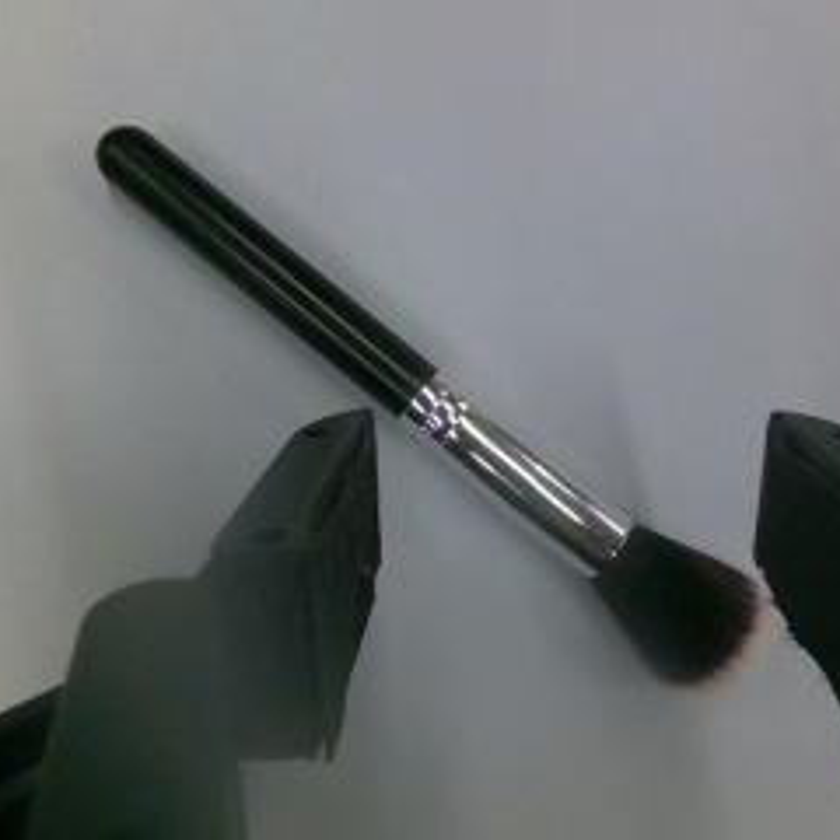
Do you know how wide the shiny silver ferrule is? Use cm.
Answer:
1.1 cm.
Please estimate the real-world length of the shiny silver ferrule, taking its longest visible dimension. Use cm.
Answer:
4.8 cm.
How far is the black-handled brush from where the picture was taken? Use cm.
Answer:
13.9 cm.
